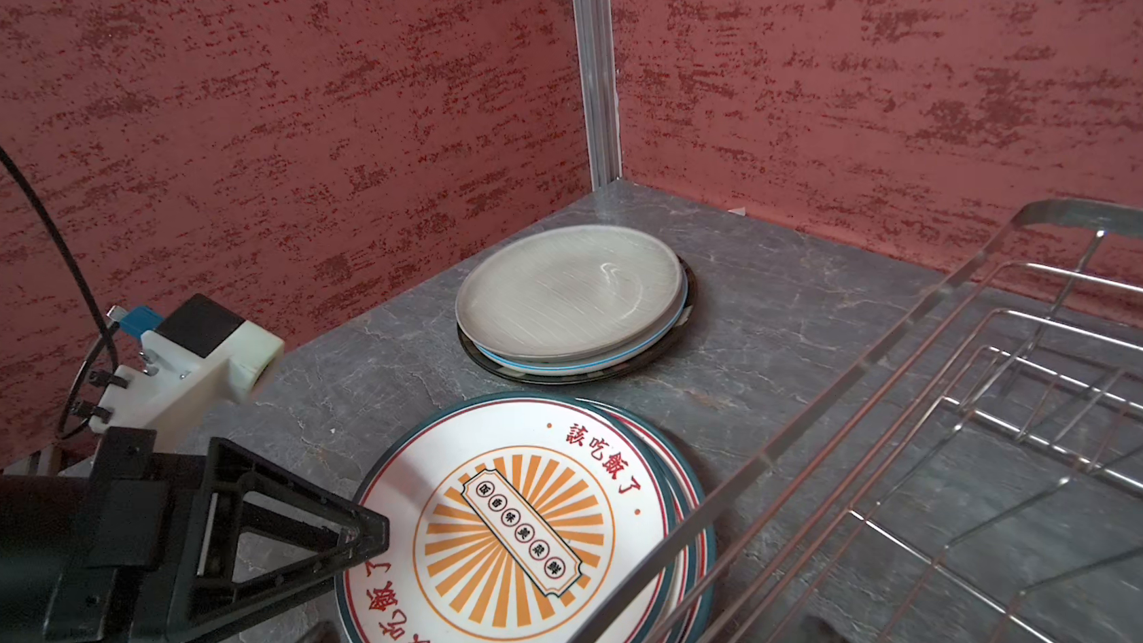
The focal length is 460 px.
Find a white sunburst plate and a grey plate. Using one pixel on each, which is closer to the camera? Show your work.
White sunburst plate: pixel (524, 506), depth ≈ 27.2 cm
Grey plate: pixel (574, 290), depth ≈ 43.6 cm
Compare the depths: 27.2 < 43.6
Closer to the camera: white sunburst plate
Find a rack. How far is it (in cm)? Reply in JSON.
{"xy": [1004, 545], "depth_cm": 24.3}
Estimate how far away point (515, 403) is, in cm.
31.7
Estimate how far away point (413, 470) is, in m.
0.29
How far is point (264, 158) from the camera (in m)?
0.46
